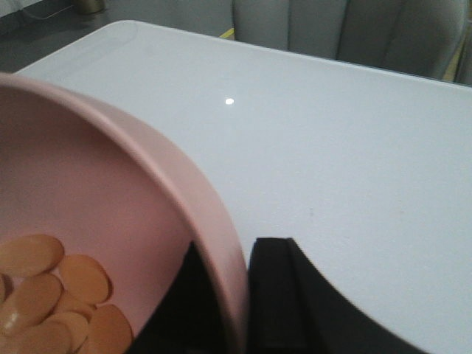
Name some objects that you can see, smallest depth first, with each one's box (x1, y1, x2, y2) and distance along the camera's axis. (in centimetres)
1. orange oval candy: [44, 312, 88, 352], 14.9 cm
2. orange oval candy: [88, 305, 133, 354], 15.0 cm
3. orange oval candy: [0, 274, 62, 336], 15.1 cm
4. orange oval candy: [0, 235, 64, 277], 15.3 cm
5. orange oval candy: [53, 291, 96, 321], 15.6 cm
6. orange oval candy: [58, 254, 111, 304], 15.7 cm
7. gray chair: [233, 0, 468, 78], 67.2 cm

